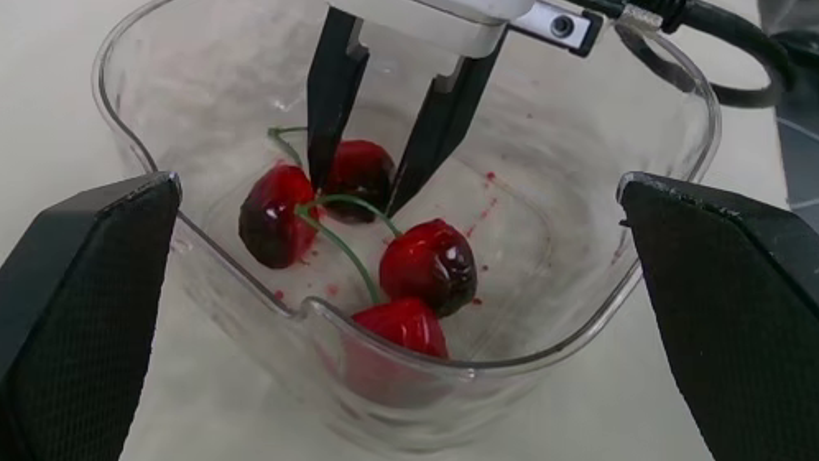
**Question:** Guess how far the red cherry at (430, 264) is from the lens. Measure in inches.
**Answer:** 7.7 inches

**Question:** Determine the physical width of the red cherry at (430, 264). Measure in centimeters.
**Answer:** 3.0 centimeters

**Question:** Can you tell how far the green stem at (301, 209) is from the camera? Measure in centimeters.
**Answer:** 20.7 centimeters

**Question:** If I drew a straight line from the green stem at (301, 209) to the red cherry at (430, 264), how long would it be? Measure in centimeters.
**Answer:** 4.4 centimeters

